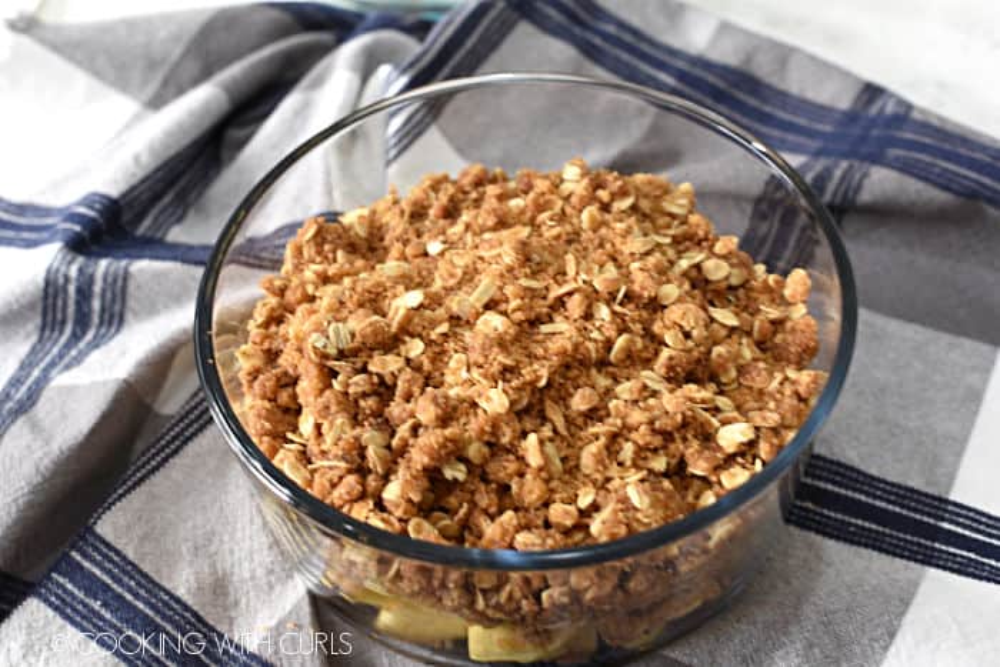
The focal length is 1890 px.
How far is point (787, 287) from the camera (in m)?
0.601
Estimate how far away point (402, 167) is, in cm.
71.3
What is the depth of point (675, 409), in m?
0.544
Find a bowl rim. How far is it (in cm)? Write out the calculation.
Position in the image: (515, 557)
Edges: (212, 397), (852, 300)
Size in pixels = √((852 - 212)² + (397 - 300)²) = 647 px
Real size ≈ 18.3 cm
Distance from the camera = focal length × real size / size in pixels = 1890 × 18.3 / 647 = 53.5 cm
